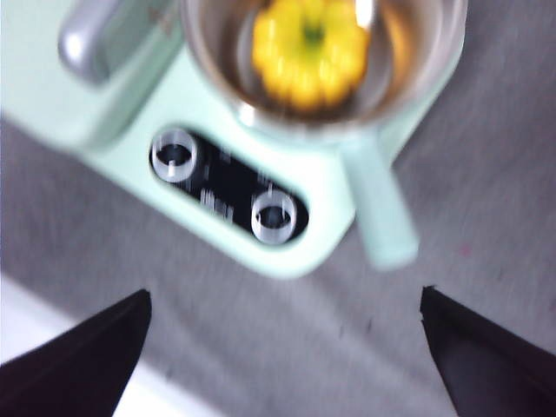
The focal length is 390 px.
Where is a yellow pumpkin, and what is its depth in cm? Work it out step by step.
Position in the image: (311, 50)
Edge pixels: (251, 57), (367, 57)
Size in the image = 367 − 251 = 116 px
True size ≈ 7.4 cm
Depth = focal length × true size / size in the image = 390 × 7.4 / 116 = 24.9 cm
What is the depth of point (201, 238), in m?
0.354
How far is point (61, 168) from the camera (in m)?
0.358
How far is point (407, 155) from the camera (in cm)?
34.8
